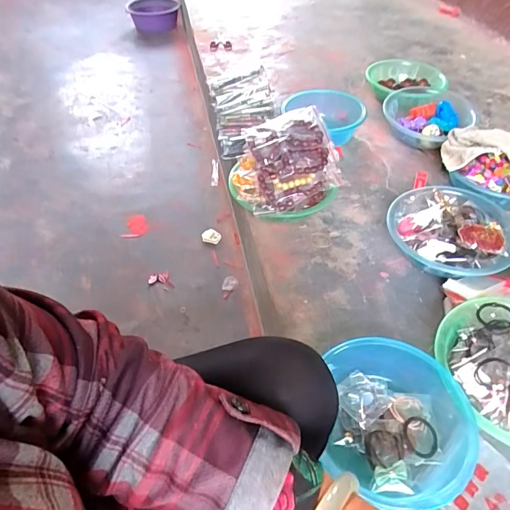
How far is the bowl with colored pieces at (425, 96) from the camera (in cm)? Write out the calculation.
Edges: (384, 116), (476, 116)
Physical size ≈ 24.6 cm
Size in the image = 476 − 384 = 92 px
Focal length ≈ 400 px
Depth = focal length × physical size / size in the image = 400 × 24.6 / 92 = 107.0 cm
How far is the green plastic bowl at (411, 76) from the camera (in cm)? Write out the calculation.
Edges: (371, 88), (443, 74)
Physical size ≈ 22.2 cm
Size in the image = √((443 − 371)² + (88 − 74)²) = 73 px
Depth = focal length × physical size / size in the image = 400 × 22.2 / 73 = 121.6 cm
